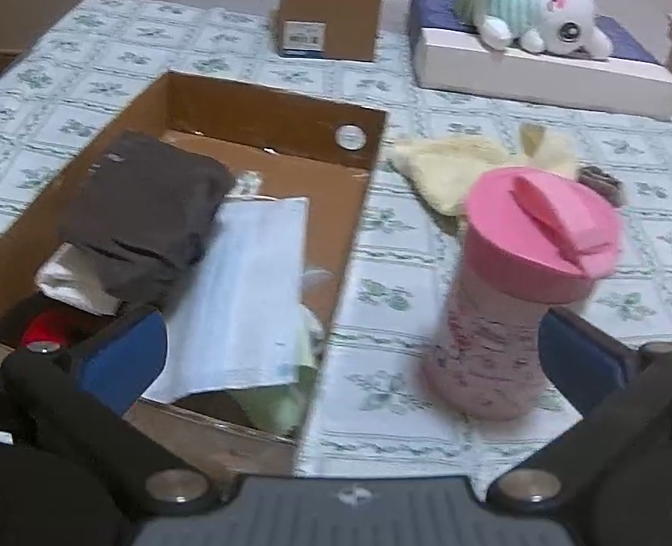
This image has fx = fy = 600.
How far away from the viewer does the point at [161, 15] sit (mm)? about 782mm
Depth to the point at [293, 247], please. Give it in mm. about 381mm
Does the camera see the point at [459, 394] from a shorter distance than the point at [432, 11]? yes
How much further from the lens than the point at [62, 264] is the point at [421, 118] (mm)? about 307mm
From where this photo was taken, how far away is the point at [642, 8] (mm)? about 1152mm
Estimate the true distance between the point at [421, 118] and the point at [161, 15]. Give it in mm. about 420mm
Let me check the distance from the point at [432, 11] to the point at [459, 394]. Give it in mm. about 591mm
